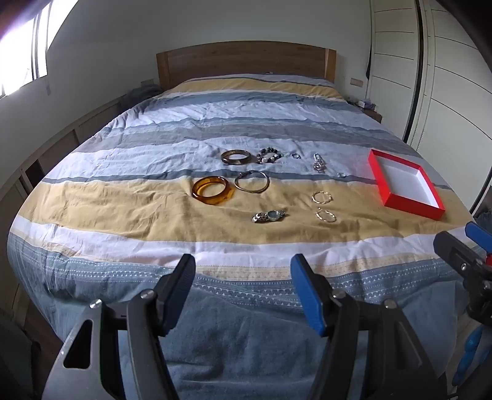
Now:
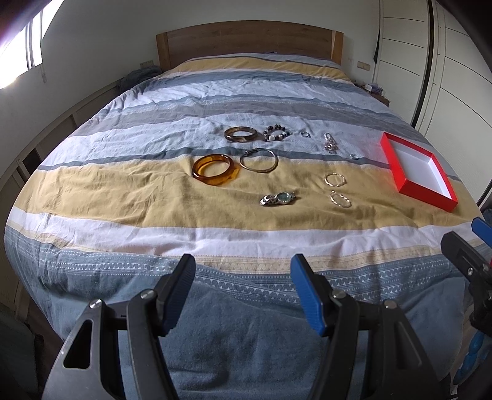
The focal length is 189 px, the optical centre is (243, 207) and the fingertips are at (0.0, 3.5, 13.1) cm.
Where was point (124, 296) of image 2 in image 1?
[127, 299]
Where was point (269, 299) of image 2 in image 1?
[259, 302]
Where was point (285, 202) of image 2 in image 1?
[274, 219]
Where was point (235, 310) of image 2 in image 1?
[229, 312]
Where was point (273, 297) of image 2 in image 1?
[262, 301]
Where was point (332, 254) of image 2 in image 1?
[316, 264]
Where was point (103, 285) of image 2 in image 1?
[111, 291]
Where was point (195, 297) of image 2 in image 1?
[194, 301]
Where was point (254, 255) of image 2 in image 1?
[246, 265]
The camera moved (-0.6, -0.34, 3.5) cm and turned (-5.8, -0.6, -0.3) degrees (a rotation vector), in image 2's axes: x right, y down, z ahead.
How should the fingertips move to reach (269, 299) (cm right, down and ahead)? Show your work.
In image 1: (259, 302)
Lens distortion: too large to triangulate
Estimated depth ~ 17.9 cm
Right of the camera ~ 2.7 cm
Down from the camera ~ 9.6 cm
Offset = (right, down, depth) - fingertips = (2.7, 9.6, 17.9) - (0.0, 3.5, 13.1) = (2.7, 6.1, 4.8) cm
Between the fingers? no
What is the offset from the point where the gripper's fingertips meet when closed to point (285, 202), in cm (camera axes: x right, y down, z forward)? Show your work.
In image 1: (274, 219)
Lens distortion: small
Without the rotation = (274, 219) rotated by (5.8, 0.6, 0.3) degrees = (276, 200)
Parallax in x = 276 - 285 = -9 px, too small to triangulate
Estimated depth ~ 27.6 cm
Right of the camera = (x - centre x) * depth / focal length = (285 - 243) * 27.6 / 189 = 6.1 cm
Down from the camera = (y - centre y) * depth / focal length = (202 - 207) * 27.6 / 189 = -0.7 cm
Offset = (right, down, depth) - fingertips = (6.1, -0.7, 27.6) - (0.0, 3.5, 13.1) = (6.1, -4.2, 14.5) cm
Between the fingers? no
